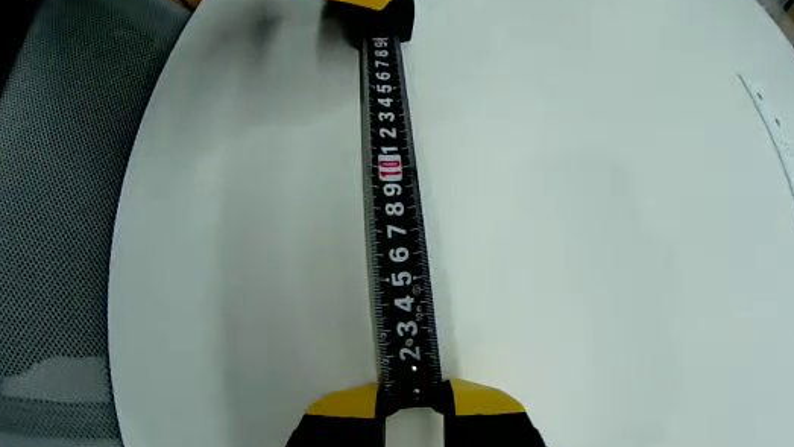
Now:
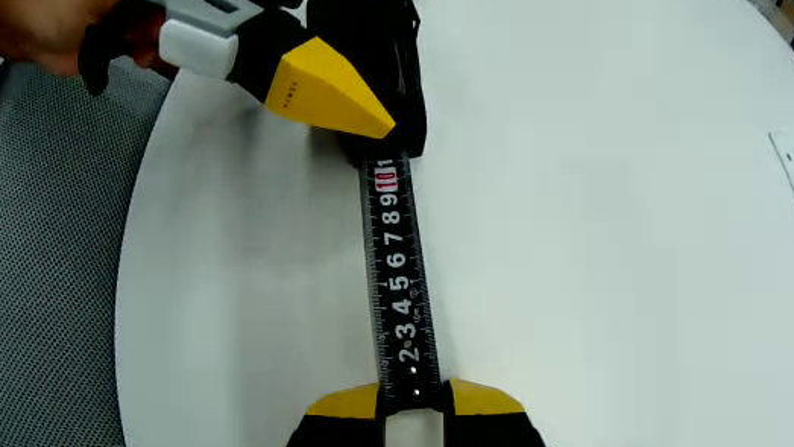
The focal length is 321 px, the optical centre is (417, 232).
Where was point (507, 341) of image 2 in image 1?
[480, 164]
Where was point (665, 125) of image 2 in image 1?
[626, 40]
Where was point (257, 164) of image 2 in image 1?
[273, 52]
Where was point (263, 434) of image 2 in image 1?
[247, 262]
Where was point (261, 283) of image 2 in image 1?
[268, 130]
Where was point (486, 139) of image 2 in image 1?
[465, 31]
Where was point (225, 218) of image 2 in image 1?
[241, 90]
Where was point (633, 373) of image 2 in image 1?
[604, 212]
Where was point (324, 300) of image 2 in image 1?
[322, 135]
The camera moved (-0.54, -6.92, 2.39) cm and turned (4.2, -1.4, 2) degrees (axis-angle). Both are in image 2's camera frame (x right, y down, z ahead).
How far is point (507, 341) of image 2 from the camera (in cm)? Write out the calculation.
In image 1: (480, 164)
Lens distortion: small
Without the rotation = (480, 164) rotated by (-4.2, 1.4, -2) degrees = (485, 186)
Parallax in y = 186 - 341 = -155 px
Pixels from centre = 186 - 232 = -46 px
Depth = (focal length × move down - pixels from centre × move ahead) / parallax = (321 × (-6.92) - (-46) × 2.39) / (-155) = (-2221.32 - (-109.94)) / (-155) = -2111.38 / (-155) = 13.6 cm
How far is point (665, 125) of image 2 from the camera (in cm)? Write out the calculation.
In image 1: (626, 40)
Lens distortion: too large to triangulate
Estimated depth ≈ 16.0 cm
